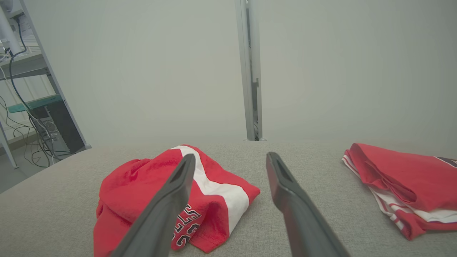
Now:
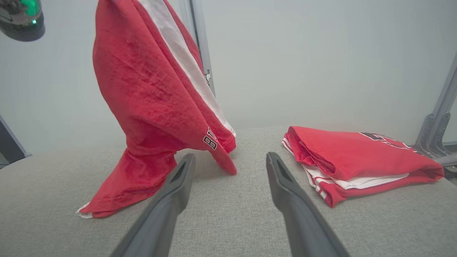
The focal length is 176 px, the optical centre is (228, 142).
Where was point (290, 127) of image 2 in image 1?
[354, 144]
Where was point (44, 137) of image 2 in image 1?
[103, 132]
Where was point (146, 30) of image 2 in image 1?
moved
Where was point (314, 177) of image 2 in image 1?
[388, 204]
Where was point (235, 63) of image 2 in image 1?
[285, 72]
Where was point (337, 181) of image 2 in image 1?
[416, 211]
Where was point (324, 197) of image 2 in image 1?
[400, 228]
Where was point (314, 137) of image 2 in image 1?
[384, 158]
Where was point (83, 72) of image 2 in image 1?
[142, 77]
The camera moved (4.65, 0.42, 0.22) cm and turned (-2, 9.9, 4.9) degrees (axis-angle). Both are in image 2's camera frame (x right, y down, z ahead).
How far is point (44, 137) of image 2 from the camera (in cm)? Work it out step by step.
Same point in image 1: (103, 132)
Lens distortion: too large to triangulate
Estimated depth ≈ 81.5 cm
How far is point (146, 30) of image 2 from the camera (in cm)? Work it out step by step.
Same point in image 1: it moved, so can't triangulate
Estimated depth ≈ 18.3 cm
